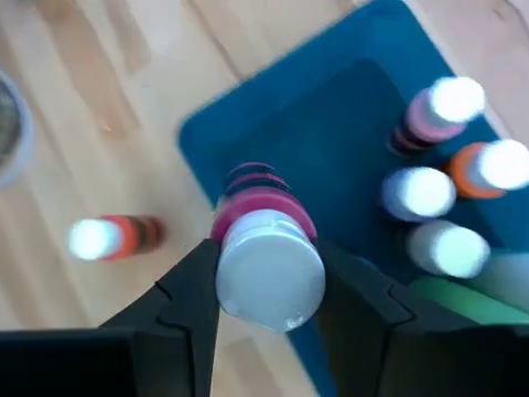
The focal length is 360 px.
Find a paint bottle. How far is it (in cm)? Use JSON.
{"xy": [449, 104], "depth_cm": 20.1}
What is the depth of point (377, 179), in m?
0.299
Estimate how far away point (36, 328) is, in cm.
34.9
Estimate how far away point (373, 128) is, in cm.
30.2
